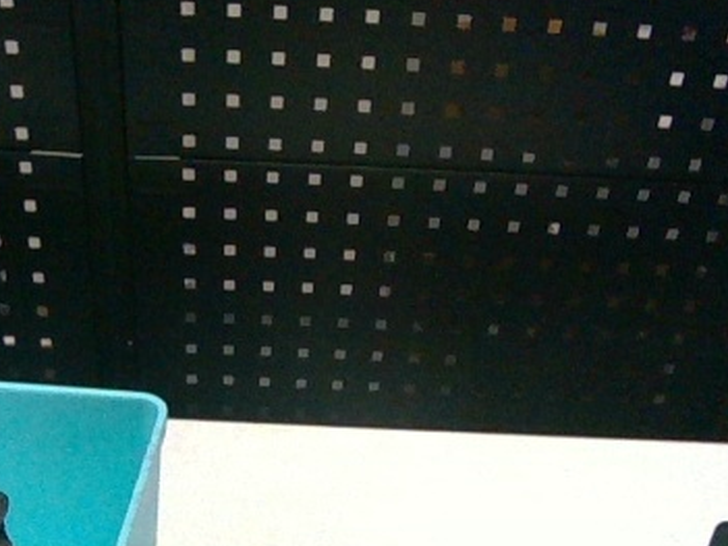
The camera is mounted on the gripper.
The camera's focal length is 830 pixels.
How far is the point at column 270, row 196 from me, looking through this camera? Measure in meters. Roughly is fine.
0.76 m
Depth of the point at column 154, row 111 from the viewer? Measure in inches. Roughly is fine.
28 in
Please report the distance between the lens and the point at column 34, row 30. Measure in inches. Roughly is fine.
27 in
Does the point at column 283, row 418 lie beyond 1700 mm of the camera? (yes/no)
no
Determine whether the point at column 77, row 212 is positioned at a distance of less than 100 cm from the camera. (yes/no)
yes
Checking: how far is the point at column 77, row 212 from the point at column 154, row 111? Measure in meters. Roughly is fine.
0.12 m
